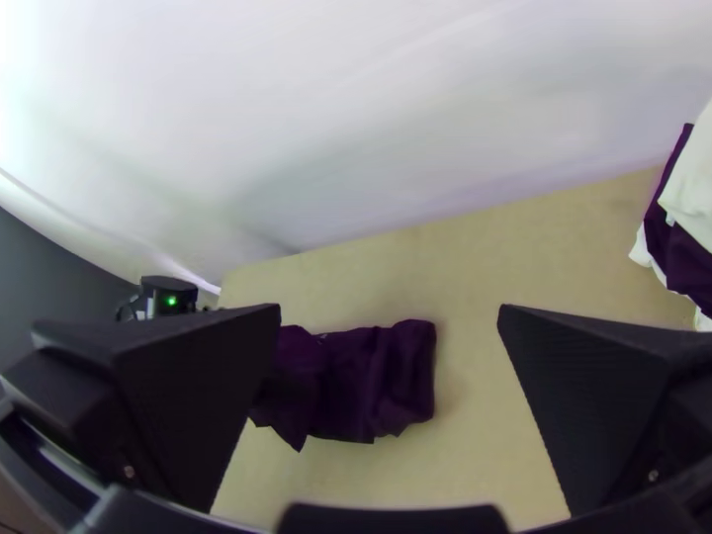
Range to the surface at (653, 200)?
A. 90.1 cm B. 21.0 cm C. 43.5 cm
B. 21.0 cm
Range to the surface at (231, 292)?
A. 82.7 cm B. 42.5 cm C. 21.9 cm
A. 82.7 cm
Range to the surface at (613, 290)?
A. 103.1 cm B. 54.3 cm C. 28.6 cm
C. 28.6 cm
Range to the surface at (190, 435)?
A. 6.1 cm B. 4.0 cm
A. 6.1 cm
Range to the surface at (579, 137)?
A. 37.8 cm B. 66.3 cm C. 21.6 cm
A. 37.8 cm
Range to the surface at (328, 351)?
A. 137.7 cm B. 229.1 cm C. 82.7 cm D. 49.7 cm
D. 49.7 cm
